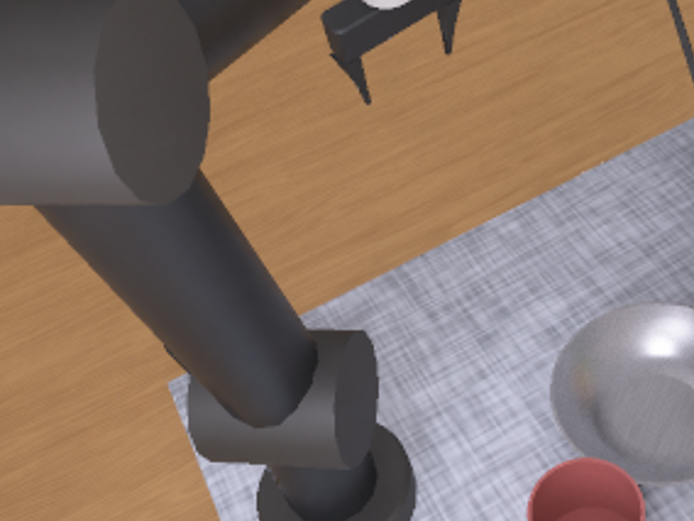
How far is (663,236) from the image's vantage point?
3.215 feet

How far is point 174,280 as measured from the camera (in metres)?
0.555

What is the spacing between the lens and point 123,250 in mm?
525

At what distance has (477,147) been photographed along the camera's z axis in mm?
2145

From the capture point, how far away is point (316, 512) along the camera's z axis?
812 mm

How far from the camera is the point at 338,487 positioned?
0.793 meters
